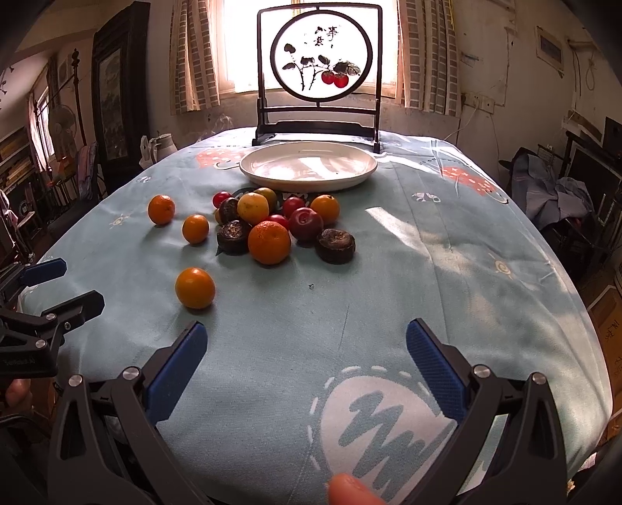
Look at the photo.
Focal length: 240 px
Which is nearer to the camera, would you say: the lone orange at pixel (x=194, y=288) or the framed round painted screen at pixel (x=320, y=63)? the lone orange
Distance of point (x=412, y=118) from the lens? 1030 mm
If I'm looking through this camera, how far away is point (x=138, y=131)? 1188 mm
How far off is point (x=160, y=375) from whoever took this picture? 64 mm
Which is further off, point (x=344, y=457) or point (x=106, y=212)? point (x=106, y=212)
